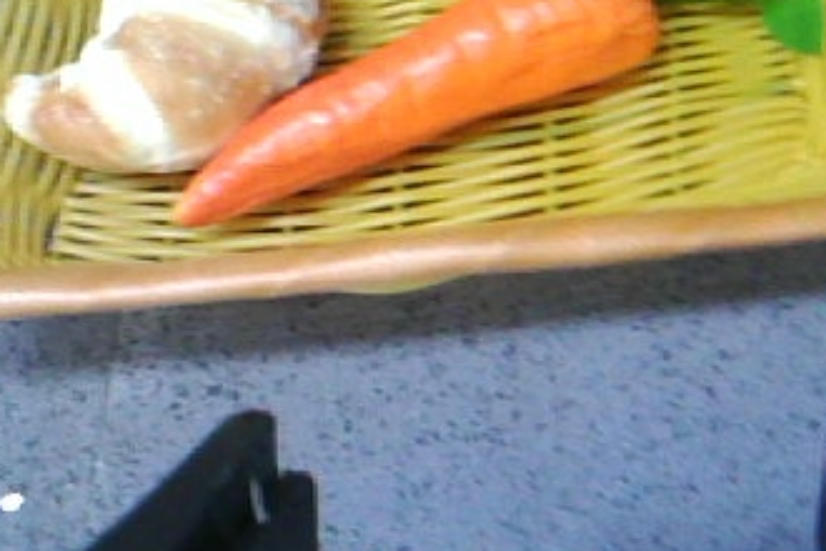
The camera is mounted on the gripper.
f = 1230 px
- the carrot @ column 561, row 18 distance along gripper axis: 22.7 centimeters
